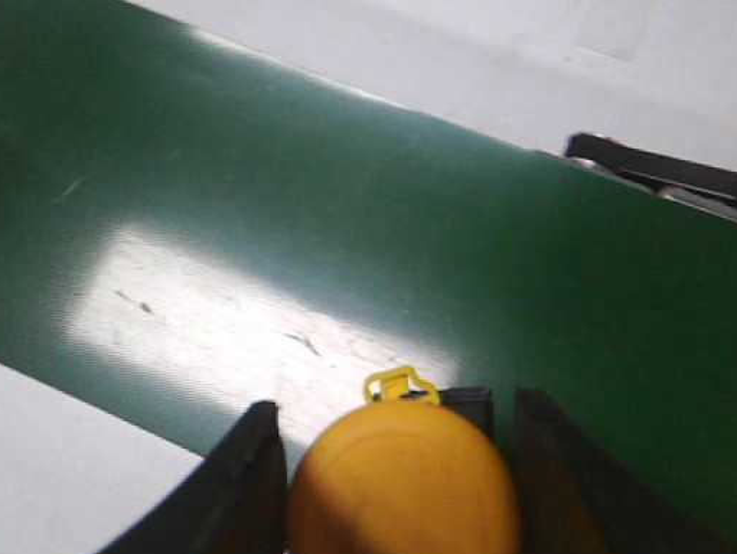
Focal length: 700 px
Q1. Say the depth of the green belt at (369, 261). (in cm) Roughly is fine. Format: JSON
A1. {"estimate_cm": 26}

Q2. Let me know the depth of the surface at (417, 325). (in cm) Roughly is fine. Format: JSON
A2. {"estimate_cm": 26}

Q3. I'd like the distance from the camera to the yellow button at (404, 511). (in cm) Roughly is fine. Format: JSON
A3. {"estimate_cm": 10}

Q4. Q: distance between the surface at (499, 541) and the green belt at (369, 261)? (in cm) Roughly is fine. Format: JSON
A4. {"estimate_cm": 17}

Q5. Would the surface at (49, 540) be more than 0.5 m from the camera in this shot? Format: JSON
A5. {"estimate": false}

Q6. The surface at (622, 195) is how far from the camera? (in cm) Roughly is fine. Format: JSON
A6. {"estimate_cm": 25}

